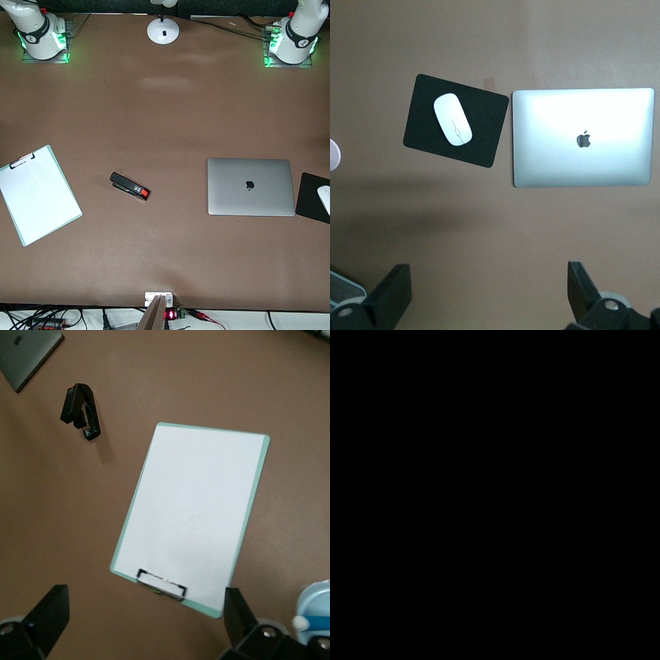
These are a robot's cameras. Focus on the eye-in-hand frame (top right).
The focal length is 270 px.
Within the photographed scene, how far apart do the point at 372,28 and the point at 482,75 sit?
0.251 metres

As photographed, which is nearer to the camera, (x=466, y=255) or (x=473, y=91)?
(x=473, y=91)

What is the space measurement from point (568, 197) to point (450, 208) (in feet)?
0.889

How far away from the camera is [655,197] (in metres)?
0.582

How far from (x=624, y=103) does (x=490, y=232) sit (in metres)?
0.411

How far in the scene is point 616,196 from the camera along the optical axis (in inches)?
23.10

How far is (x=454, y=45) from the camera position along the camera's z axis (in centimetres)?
56.6

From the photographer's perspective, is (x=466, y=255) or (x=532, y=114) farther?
(x=466, y=255)

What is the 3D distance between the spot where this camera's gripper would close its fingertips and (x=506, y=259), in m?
0.483

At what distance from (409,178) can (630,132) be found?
1.633ft

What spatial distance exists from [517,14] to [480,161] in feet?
1.043

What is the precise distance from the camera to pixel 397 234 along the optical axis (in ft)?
2.051

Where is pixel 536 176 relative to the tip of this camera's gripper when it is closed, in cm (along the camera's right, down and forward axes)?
(9.5, -3.9, 42.4)

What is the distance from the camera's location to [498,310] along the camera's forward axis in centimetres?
63.6

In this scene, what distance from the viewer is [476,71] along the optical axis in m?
0.570

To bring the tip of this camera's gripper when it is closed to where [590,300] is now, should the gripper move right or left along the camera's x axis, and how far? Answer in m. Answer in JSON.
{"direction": "right", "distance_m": 0.043}

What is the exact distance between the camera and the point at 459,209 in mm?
610

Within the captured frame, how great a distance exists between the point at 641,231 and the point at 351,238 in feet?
2.204

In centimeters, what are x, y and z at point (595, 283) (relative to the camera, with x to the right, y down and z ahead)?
(23.9, 28.0, 61.4)

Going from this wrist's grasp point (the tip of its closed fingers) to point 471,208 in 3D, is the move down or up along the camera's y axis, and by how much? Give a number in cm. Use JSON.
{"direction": "down", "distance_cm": 3.4}

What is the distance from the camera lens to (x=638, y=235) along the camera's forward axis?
0.595m

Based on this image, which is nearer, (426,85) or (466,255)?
(426,85)

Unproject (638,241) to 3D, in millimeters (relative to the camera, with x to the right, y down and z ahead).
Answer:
(332, 176, 596)

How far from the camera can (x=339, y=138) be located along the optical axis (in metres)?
0.604

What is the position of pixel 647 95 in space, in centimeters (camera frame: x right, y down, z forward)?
(32.6, -14.8, 55.3)
